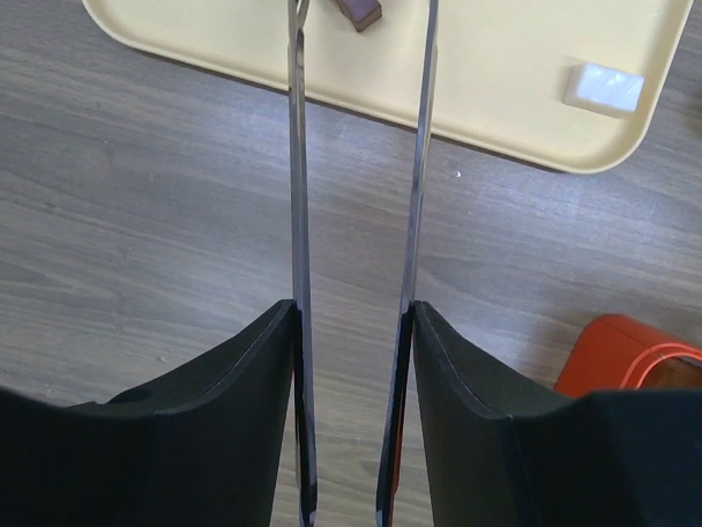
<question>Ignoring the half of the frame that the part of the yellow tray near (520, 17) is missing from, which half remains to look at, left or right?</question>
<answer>Right</answer>
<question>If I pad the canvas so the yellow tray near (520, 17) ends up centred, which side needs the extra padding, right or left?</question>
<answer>Right</answer>
